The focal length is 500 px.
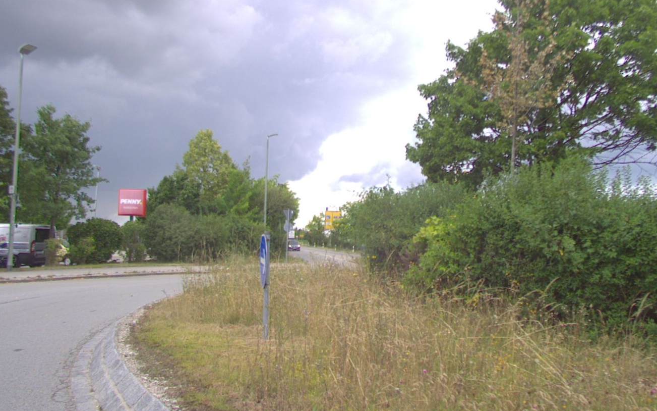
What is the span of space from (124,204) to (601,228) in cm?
2905

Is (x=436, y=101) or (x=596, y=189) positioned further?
(x=436, y=101)

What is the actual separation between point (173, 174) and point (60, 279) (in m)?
19.9

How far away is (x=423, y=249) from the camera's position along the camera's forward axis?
717 cm

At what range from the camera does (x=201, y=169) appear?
3608 cm

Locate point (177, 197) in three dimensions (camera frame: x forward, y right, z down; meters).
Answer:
(31.04, -9.32, -0.46)

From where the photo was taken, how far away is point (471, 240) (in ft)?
20.4

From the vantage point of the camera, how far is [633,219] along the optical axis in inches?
186

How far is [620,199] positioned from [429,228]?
274 cm

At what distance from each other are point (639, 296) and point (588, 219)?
0.86 metres

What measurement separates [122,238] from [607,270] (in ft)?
80.6

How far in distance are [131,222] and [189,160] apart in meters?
10.4

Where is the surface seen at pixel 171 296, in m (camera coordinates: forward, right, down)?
(12.42, -3.89, 2.19)

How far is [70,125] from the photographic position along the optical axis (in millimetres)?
23150

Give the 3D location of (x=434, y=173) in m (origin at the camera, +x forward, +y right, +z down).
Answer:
(14.79, 3.12, -0.91)

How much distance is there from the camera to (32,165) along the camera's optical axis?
21.7m

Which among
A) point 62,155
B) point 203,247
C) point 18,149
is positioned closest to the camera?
point 18,149

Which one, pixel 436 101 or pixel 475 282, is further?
pixel 436 101

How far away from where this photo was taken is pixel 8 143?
783 inches

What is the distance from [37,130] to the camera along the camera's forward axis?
23005 millimetres

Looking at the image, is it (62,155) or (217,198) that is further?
(217,198)

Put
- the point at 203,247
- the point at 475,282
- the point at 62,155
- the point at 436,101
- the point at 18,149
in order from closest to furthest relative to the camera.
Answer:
the point at 475,282
the point at 436,101
the point at 18,149
the point at 62,155
the point at 203,247

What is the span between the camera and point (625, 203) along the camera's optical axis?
194 inches
